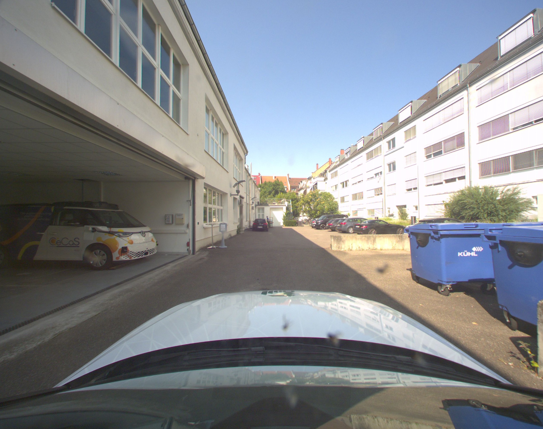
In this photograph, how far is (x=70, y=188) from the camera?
8384 millimetres

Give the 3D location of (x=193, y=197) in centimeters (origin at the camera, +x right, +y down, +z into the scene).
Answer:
(-346, -68, 863)

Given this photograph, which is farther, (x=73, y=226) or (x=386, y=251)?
(x=386, y=251)

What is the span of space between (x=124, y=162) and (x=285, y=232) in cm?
1673

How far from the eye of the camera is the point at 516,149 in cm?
1435

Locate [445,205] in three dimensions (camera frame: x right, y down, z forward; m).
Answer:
(14.41, -0.66, 17.15)

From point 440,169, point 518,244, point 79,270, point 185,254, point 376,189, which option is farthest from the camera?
point 376,189

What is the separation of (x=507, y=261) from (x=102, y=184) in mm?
11902

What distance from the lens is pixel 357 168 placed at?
36756 millimetres

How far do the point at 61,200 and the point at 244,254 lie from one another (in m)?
5.99

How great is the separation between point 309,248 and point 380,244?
10.2ft

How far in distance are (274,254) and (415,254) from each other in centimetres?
471

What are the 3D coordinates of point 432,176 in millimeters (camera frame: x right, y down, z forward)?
(16440, -3837, 21285)

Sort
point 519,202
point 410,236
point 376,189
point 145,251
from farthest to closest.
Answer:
point 376,189
point 519,202
point 145,251
point 410,236

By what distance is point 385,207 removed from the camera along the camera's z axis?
2870cm

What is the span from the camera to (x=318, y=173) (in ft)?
209

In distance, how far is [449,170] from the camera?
19.3m

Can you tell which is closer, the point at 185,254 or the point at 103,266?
the point at 103,266

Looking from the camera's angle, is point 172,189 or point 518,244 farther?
point 172,189

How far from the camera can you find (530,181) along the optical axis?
1374 centimetres

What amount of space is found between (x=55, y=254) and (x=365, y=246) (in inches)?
426

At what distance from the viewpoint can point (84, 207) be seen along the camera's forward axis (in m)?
6.19

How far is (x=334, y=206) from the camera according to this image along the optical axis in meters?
41.8
